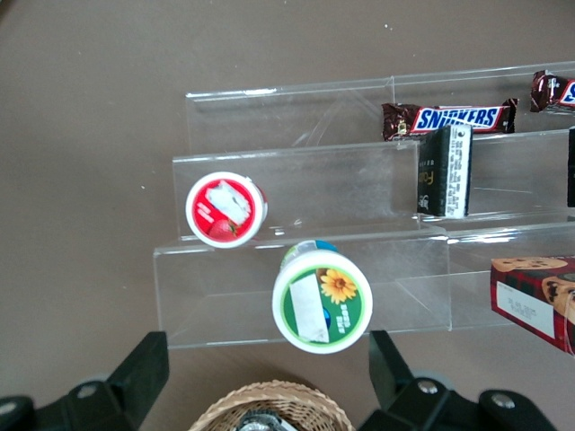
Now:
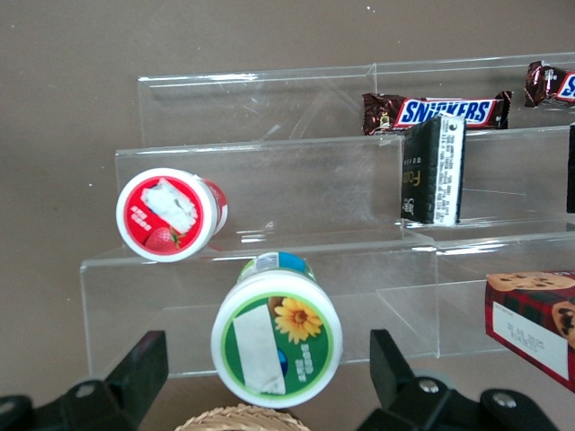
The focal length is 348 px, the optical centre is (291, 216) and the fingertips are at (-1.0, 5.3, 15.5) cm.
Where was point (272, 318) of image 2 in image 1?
[319, 284]
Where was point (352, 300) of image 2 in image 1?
[376, 281]
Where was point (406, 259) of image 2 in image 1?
[422, 246]
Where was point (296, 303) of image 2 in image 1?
[336, 272]
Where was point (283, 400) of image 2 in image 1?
[327, 347]
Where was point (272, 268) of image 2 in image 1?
[313, 249]
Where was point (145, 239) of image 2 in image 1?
[209, 229]
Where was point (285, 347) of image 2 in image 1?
[328, 306]
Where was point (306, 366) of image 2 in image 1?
[345, 321]
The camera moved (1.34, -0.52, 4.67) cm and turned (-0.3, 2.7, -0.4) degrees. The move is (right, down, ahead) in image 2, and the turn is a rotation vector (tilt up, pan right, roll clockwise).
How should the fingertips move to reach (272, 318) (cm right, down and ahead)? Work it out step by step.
Same point in image 1: (319, 284)
Lens distortion: small
With the camera's turn undone = (319, 284) rotated by (0.3, -2.7, 0.4) degrees = (302, 282)
Parallax in y = 282 - 318 = -36 px
Pixels from centre = 282 - 216 = 66 px
Depth = (focal length * move down - pixels from centre * move ahead) / parallax = (348 * (-0.52) - 66 * 4.67) / (-36) = (-180.96 - 308.22) / (-36) = -489.18 / (-36) = 13.6 cm
Right of the camera = (x - centre x) * depth / focal length = (272 - 291) * 13.6 / 348 = -0.7 cm
Down from the camera = (y - centre y) * depth / focal length = (318 - 216) * 13.6 / 348 = 4.0 cm
Offset = (right, down, depth) - fingertips = (-0.7, 4.0, 13.6) - (-1.0, 5.3, 15.5) = (0.3, -1.3, -1.9) cm
Between the fingers? maybe
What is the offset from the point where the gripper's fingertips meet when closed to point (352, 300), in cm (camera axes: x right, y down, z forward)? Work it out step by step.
Same point in image 1: (376, 281)
Lens distortion: small
With the camera's turn undone = (376, 281) rotated by (0.3, -2.7, 0.4) degrees = (358, 279)
Parallax in y = 279 - 300 = -21 px
Pixels from centre = 279 - 216 = 63 px
Depth = (focal length * move down - pixels from centre * move ahead) / parallax = (348 * (-0.52) - 63 * 4.67) / (-21) = (-180.96 - 294.21) / (-21) = -475.17 / (-21) = 22.6 cm
Right of the camera = (x - centre x) * depth / focal length = (352 - 291) * 22.6 / 348 = 4.0 cm
Down from the camera = (y - centre y) * depth / focal length = (300 - 216) * 22.6 / 348 = 5.5 cm
Offset = (right, down, depth) - fingertips = (4.0, 5.5, 22.6) - (-1.0, 5.3, 15.5) = (5.0, 0.2, 7.1) cm
Between the fingers? no
